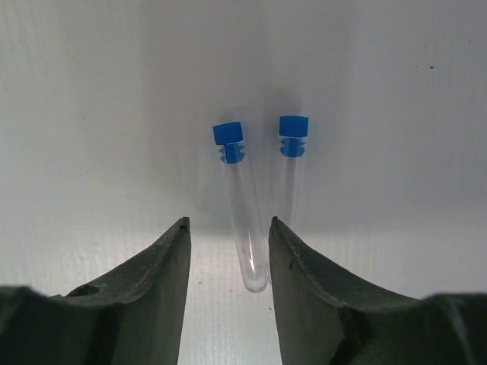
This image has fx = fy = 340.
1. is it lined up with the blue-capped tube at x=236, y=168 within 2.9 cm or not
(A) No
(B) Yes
(B) Yes
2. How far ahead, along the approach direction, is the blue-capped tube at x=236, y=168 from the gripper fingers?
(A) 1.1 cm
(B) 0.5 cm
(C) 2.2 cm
(C) 2.2 cm
